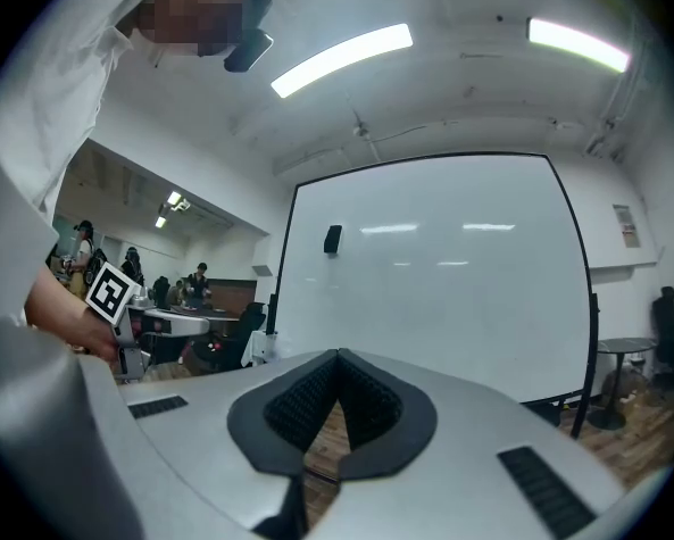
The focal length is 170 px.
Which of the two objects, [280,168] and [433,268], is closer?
[433,268]

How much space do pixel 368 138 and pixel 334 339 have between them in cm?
221.1

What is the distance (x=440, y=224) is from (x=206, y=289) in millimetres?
4216

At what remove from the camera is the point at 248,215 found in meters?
2.30

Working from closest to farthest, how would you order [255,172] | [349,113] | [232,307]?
1. [349,113]
2. [255,172]
3. [232,307]

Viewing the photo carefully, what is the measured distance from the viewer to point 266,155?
2.39m

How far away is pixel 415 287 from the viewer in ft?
1.68

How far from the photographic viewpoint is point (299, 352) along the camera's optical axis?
62.4 centimetres

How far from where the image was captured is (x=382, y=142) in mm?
1800

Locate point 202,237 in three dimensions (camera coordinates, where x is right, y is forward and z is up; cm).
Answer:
(-408.4, 442.4, 98.8)

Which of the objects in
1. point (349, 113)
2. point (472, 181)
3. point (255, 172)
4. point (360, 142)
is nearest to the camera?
point (472, 181)

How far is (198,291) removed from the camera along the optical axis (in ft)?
9.87

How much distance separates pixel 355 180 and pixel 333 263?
387 millimetres

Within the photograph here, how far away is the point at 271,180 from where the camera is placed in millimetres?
2562

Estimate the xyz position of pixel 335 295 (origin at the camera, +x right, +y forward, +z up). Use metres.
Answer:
(-0.004, 0.620, -0.091)

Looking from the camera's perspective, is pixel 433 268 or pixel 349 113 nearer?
pixel 433 268

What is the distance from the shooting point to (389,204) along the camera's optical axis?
615mm

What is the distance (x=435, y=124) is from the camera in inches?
55.62

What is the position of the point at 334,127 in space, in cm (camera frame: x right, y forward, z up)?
(-3.3, 183.5, 183.1)

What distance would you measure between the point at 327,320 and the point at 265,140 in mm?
2781

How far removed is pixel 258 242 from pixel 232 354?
1762 mm

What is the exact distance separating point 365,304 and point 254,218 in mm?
2423

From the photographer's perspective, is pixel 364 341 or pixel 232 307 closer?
pixel 364 341
